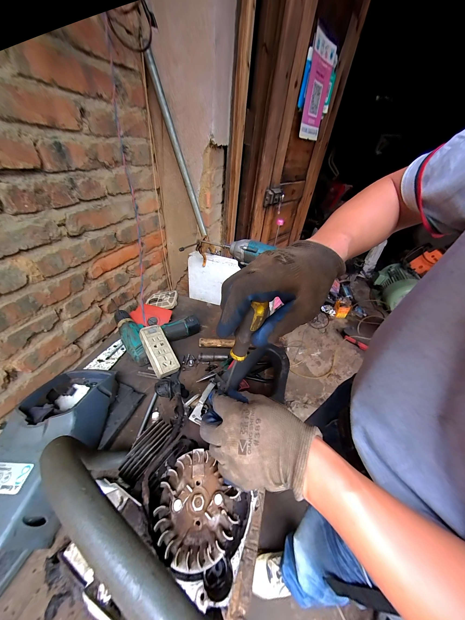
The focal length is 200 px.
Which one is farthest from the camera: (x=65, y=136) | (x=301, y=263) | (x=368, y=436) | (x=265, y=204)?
(x=265, y=204)

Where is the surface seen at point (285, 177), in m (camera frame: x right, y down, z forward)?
(0.212, -0.533, 0.796)

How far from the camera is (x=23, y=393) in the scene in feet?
1.45

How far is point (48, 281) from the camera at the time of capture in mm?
435

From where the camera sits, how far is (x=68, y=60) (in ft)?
0.95

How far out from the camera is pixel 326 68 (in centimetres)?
61.2

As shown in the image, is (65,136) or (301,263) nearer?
(301,263)

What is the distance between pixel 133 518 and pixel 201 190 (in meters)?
0.75

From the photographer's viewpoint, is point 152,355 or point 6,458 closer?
point 6,458

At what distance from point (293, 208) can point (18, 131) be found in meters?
0.95

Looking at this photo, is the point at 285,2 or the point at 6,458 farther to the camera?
the point at 285,2

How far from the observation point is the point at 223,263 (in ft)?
2.27

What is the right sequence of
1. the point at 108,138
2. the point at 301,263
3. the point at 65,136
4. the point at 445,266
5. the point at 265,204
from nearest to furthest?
the point at 301,263 < the point at 445,266 < the point at 65,136 < the point at 108,138 < the point at 265,204

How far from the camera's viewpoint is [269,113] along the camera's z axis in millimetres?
579

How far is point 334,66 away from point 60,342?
3.779 ft

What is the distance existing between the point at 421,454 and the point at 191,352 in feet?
1.48

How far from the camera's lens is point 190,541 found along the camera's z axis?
0.645ft

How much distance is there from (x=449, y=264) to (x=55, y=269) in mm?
660

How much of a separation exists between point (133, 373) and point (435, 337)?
0.53 meters

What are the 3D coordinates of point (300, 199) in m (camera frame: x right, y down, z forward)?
(0.332, -0.541, 0.965)

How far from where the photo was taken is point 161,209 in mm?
695

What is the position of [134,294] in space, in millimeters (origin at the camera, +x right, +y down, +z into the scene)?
(-350, -56, 705)

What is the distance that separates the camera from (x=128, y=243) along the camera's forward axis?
621 millimetres
